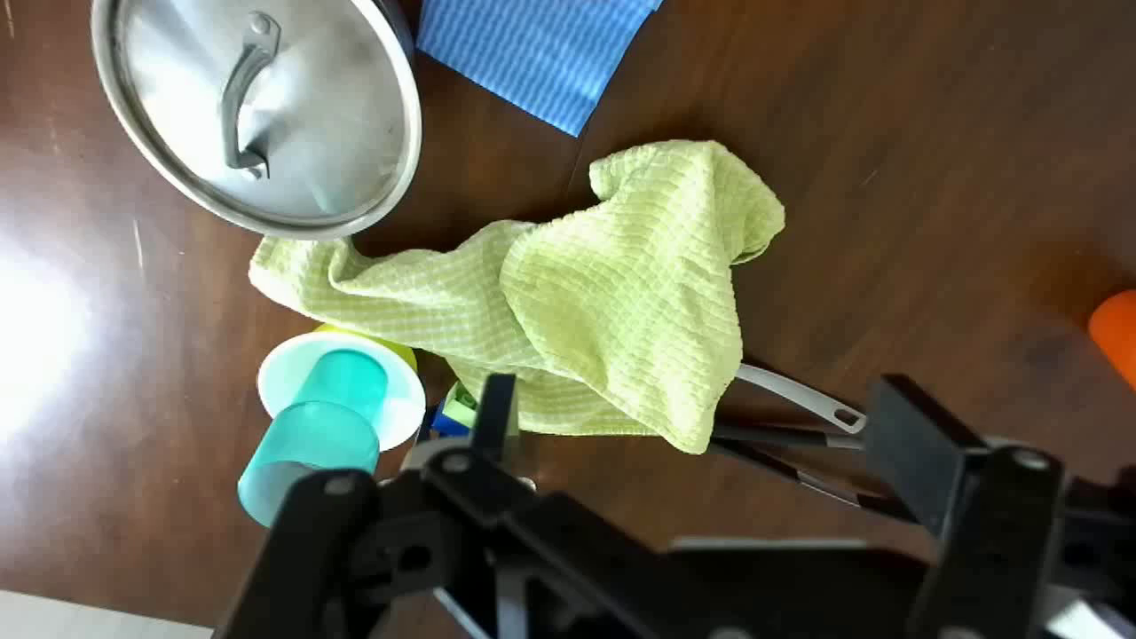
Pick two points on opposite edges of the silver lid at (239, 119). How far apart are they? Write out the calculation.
Actual span ~ 19.5 cm
Edge pixels: (120, 119), (420, 119)
Apparent span = 420 - 120 = 300 px
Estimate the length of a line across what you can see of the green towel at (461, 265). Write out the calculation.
Actual span ~ 36.5 cm
Edge pixels: (264, 239), (734, 301)
Apparent span = sqrt((734 - 264)**2 + (301 - 239)**2) = 474 px
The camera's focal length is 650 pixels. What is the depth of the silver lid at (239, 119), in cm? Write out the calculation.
Distance from the camera = focal length * actual span / apparent span = 650 * 19.5 / 300 = 42.2 cm
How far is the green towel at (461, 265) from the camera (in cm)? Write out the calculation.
Distance from the camera = focal length * actual span / apparent span = 650 * 36.5 / 474 = 50.1 cm
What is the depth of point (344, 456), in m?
0.489
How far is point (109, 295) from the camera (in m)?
0.575
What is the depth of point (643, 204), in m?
0.455
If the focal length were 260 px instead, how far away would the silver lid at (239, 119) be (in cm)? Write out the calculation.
Distance from the camera = focal length * actual span / apparent span = 260 * 19.5 / 300 = 16.9 cm
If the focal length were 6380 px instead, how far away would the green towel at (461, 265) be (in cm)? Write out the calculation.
Distance from the camera = focal length * actual span / apparent span = 6380 * 36.5 / 474 = 491.3 cm
